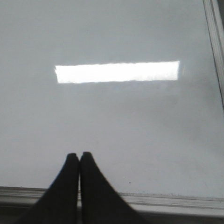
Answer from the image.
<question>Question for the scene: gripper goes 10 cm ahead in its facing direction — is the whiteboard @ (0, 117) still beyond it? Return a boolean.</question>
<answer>True</answer>
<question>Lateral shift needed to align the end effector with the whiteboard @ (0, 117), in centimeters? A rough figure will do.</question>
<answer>Left 11 cm</answer>
